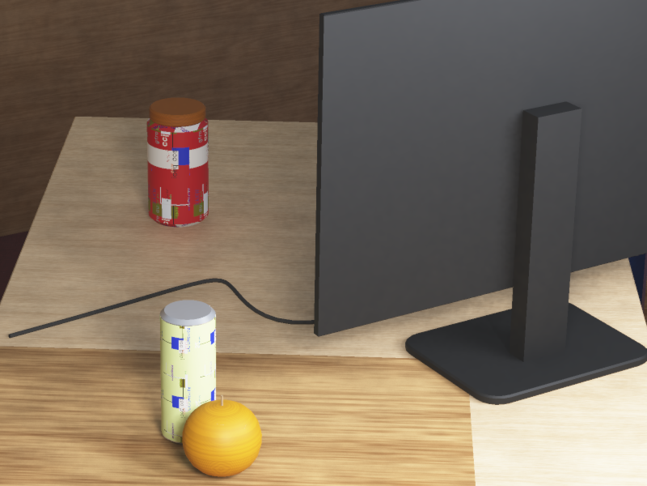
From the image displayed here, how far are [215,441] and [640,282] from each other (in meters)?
2.650

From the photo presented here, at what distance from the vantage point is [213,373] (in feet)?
6.628

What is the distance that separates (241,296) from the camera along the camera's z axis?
7.714 ft

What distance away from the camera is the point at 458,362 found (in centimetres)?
219.4

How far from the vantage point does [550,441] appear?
2.059m

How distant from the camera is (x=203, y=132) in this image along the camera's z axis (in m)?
2.509

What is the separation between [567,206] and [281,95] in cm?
306.1

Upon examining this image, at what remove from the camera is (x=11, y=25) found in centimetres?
472.9

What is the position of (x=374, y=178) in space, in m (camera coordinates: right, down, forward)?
(0.049, -0.062, 2.041)

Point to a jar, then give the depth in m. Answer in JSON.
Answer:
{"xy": [178, 162], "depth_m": 2.504}

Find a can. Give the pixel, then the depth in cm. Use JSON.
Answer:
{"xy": [186, 363], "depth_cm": 199.8}

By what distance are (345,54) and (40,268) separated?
605 mm

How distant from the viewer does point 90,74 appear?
4877 millimetres

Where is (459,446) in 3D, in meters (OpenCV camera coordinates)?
(0.132, 0.197, 2.045)

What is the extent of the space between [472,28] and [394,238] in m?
0.220

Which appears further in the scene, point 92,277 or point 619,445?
point 92,277

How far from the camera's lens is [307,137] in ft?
9.322

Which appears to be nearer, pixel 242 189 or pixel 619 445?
pixel 619 445

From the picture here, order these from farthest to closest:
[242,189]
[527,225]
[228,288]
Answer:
[242,189]
[228,288]
[527,225]
